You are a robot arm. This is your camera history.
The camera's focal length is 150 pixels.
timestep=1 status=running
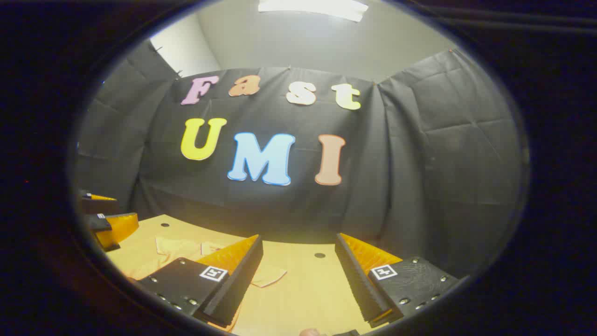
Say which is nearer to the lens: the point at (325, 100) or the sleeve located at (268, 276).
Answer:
The sleeve located at (268, 276).
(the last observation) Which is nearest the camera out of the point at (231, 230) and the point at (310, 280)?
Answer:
The point at (310, 280).
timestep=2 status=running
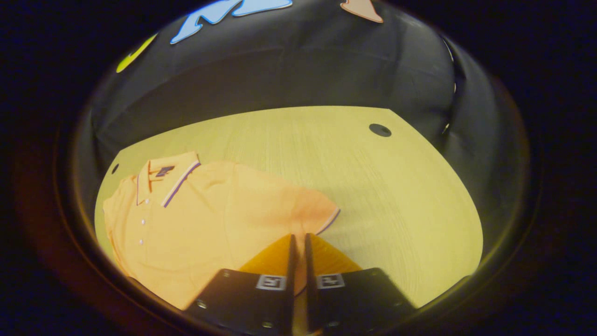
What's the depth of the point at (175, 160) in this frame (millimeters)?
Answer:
212 millimeters.
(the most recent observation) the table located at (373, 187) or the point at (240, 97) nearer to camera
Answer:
The table located at (373, 187).
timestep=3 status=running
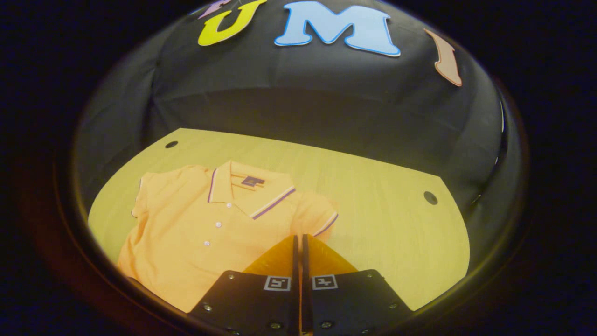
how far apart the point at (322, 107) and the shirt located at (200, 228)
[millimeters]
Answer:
402 millimeters.
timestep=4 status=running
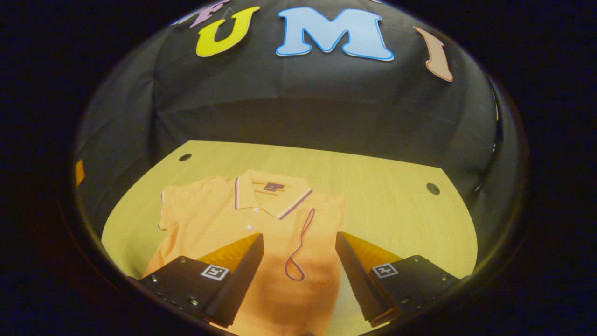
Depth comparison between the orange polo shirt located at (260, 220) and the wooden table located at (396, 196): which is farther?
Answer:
The wooden table.
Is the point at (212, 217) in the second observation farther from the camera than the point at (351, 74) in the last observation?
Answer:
No.
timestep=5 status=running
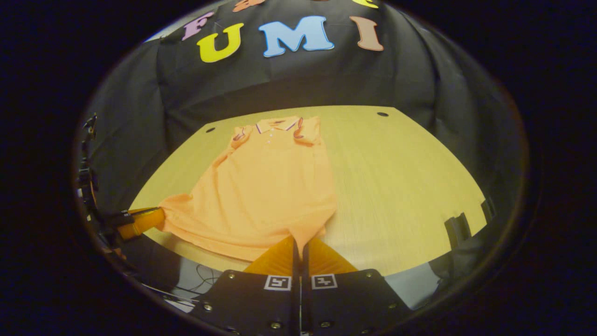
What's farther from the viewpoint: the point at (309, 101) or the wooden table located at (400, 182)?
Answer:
The point at (309, 101).
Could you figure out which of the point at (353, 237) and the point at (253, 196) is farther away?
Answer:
The point at (253, 196).
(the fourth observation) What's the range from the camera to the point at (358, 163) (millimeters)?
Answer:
400 millimeters.
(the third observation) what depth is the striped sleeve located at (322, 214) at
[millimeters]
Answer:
204 millimeters.
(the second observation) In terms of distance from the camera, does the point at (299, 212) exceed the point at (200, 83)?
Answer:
No.
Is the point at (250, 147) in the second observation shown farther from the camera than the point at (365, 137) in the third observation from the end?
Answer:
No.
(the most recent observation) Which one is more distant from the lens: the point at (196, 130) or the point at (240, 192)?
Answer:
The point at (196, 130).
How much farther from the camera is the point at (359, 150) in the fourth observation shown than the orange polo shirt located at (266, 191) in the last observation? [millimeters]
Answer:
161 millimeters.
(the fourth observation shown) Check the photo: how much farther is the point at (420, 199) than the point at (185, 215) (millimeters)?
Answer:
37 millimeters.
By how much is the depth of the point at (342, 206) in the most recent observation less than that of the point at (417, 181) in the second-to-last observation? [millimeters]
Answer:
89 millimeters.
